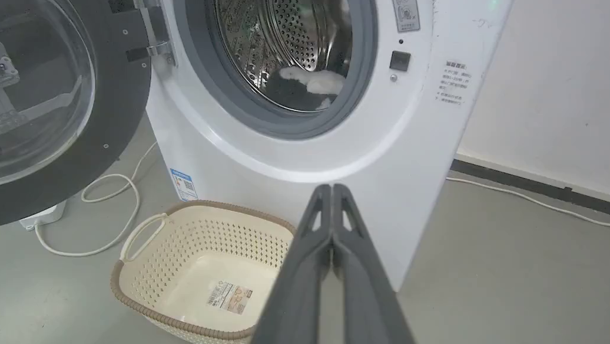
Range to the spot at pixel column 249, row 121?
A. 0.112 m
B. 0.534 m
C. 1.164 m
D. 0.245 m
B
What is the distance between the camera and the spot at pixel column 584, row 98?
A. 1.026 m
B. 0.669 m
B
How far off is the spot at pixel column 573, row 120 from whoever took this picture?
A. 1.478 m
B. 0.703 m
B
